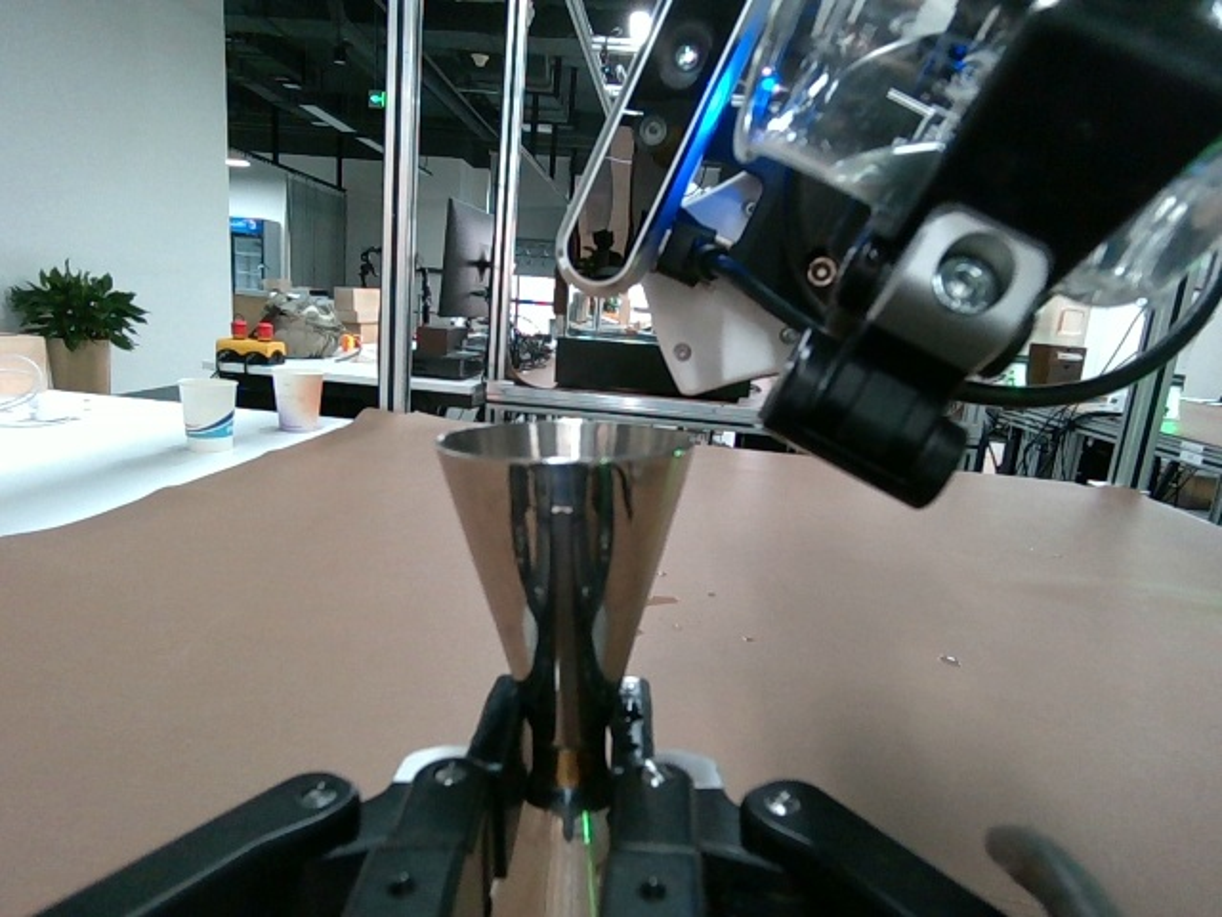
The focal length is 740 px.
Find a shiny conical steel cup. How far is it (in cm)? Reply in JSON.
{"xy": [566, 501], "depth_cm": 11.5}
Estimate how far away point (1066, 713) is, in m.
0.428
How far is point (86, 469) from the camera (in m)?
0.766
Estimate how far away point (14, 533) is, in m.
0.563
